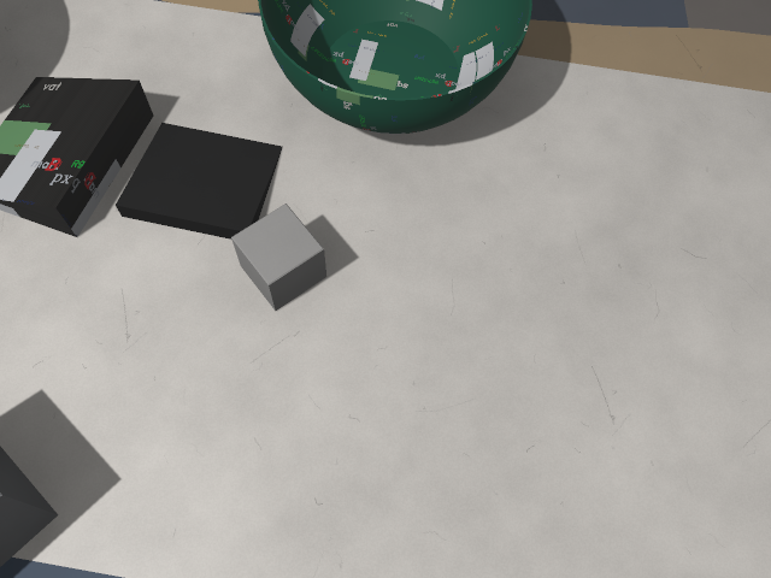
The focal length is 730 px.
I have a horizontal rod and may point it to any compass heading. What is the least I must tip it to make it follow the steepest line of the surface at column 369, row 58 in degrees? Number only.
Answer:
0
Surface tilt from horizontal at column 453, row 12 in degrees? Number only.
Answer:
51
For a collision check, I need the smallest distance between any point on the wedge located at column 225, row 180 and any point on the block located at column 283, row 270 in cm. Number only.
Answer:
0.7
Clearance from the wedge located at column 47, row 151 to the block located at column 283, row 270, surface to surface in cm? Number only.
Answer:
7.7
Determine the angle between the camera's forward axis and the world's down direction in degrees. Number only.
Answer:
25
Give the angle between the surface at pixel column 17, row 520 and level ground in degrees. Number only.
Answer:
90
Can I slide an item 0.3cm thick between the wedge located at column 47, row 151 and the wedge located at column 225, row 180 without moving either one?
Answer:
yes
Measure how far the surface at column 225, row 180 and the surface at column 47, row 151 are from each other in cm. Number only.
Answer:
8.2
